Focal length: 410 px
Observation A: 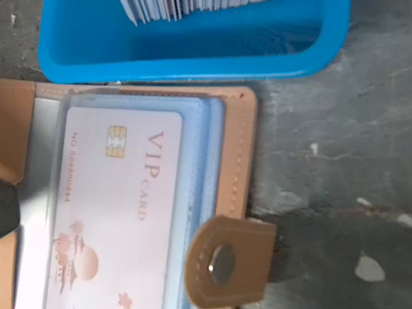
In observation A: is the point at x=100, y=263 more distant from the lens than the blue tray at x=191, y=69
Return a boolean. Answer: true
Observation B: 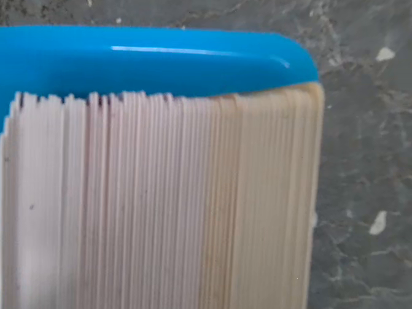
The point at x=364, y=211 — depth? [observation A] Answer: 13.2 centimeters
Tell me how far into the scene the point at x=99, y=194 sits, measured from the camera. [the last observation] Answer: 8.3 centimeters
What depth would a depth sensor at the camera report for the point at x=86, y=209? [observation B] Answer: 8.4 centimeters
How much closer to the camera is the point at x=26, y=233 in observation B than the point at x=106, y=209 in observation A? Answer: 7.1 centimeters
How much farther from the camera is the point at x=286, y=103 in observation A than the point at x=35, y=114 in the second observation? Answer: 6.1 centimeters
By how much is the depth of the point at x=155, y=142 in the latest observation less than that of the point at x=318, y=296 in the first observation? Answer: 5.3 centimeters
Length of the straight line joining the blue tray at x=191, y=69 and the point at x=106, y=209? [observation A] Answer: 6.9 centimeters
